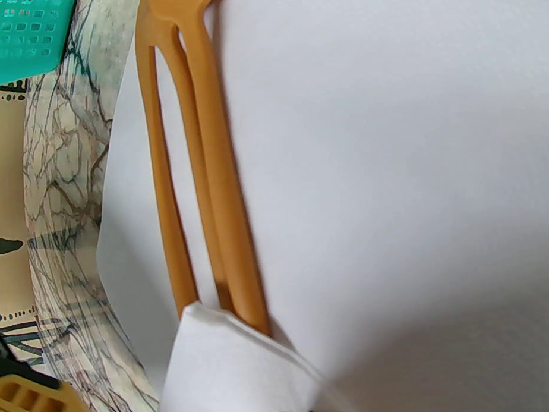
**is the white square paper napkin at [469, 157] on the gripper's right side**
Yes.

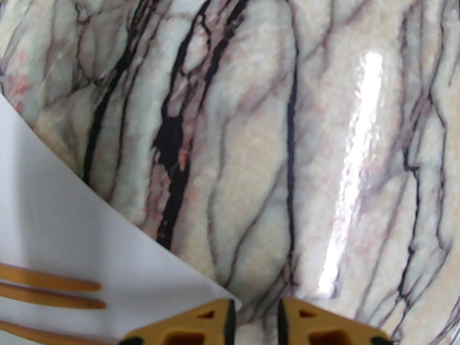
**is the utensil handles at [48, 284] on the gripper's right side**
No.

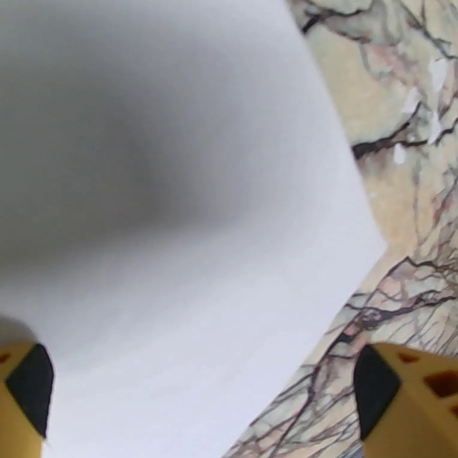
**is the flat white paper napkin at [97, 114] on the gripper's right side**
No.

